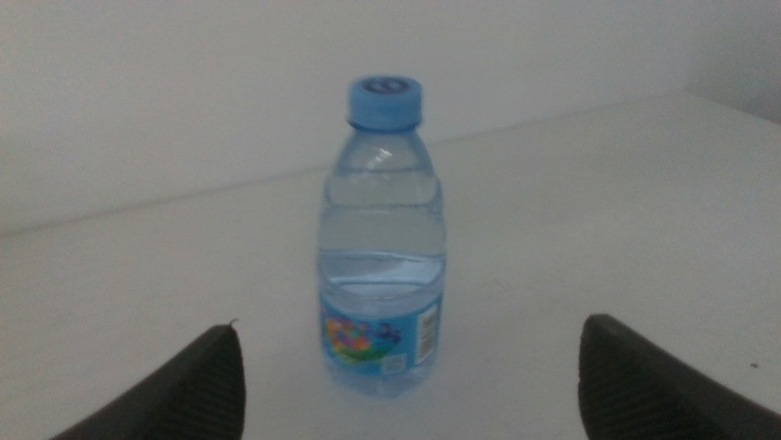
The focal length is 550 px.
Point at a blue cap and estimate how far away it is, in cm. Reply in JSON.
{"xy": [387, 100], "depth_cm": 21.0}
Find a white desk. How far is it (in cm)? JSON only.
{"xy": [610, 208], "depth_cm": 45.7}
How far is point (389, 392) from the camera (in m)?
0.295
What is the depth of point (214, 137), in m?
0.467
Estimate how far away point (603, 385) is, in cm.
10.6
